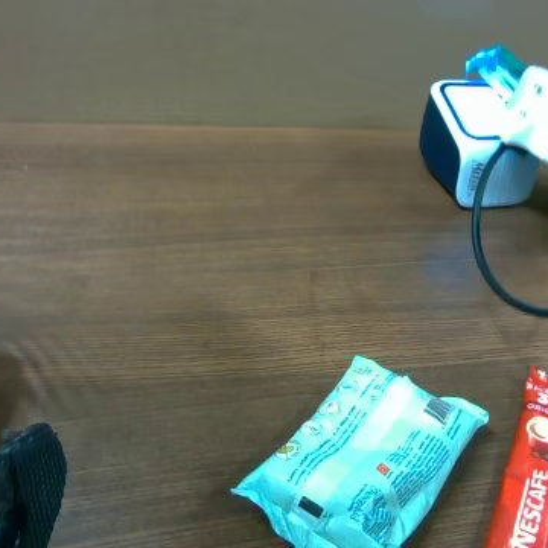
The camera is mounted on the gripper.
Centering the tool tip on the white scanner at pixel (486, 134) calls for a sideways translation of 15.6 cm right.
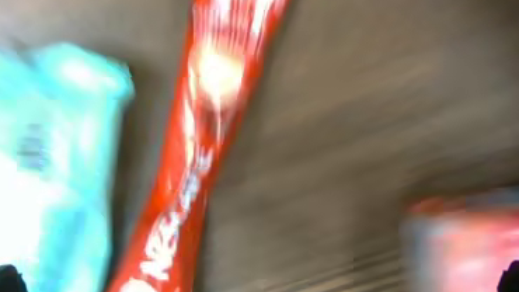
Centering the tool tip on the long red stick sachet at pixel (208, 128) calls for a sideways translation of 1.9 cm left.
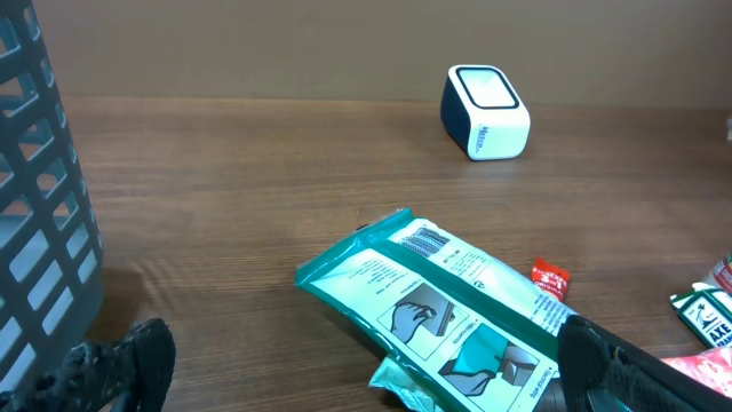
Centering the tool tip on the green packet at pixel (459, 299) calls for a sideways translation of 6.3 cm right.
